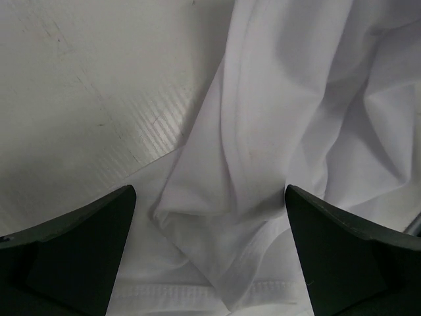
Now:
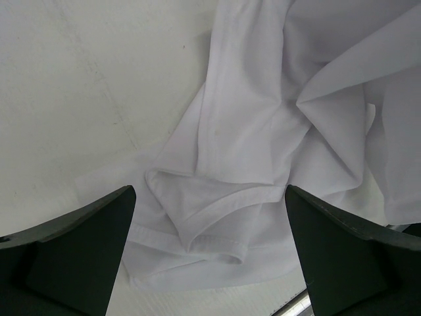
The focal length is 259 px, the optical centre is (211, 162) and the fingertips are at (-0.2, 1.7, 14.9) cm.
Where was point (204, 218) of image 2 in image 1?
[247, 260]
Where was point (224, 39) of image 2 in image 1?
[253, 12]
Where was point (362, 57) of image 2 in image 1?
out of view
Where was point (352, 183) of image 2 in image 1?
[395, 182]
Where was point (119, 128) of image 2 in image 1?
[108, 129]
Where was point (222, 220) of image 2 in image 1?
[265, 255]
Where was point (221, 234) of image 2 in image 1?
[268, 275]
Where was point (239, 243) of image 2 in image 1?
[292, 283]
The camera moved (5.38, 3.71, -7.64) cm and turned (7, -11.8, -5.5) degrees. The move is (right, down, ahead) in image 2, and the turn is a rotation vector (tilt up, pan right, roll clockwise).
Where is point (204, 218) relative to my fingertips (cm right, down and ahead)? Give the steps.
In image 1: (247, 260)
Lens distortion: small
Corrected for the turn = (247, 260) rotated by (-7, 11.8, 5.5) degrees = (295, 310)
Disparity in y = 310 − 218 = 92 px
Pixels from centre = 310 − 162 = 148 px
Depth = (focal length × move down − pixels from centre × move ahead) ÷ disparity = (259 × 3.71 − 148 × (-7.64)) ÷ 92 = (960.89 − (-1130.72)) ÷ 92 = 2091.61 ÷ 92 = 22.7 cm
Right of the camera = (x − centre x) × depth ÷ focal length = (204 − 211) × 22.7 ÷ 259 = -0.6 cm
Down from the camera = (y − centre y) × depth ÷ focal length = (218 − 162) × 22.7 ÷ 259 = 4.9 cm
Offset = (right, down, depth) − fingertips = (-0.6, 4.9, 22.7) − (-0.2, 1.7, 14.9) = (-0.4, 3.2, 7.8) cm
Would closing now pinch that exact spot? no
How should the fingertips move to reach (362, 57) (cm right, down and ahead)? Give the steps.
In image 1: out of view, so can't triangulate
Depth ≈ 20.0 cm
Right of the camera ≈ 11.8 cm
Down from the camera ≈ -8.2 cm
Offset = (right, down, depth) − fingertips = (11.8, -8.2, 20.0) − (-0.2, 1.7, 14.9) = (12.0, -9.9, 5.1) cm
Would closing now pinch that exact spot? no
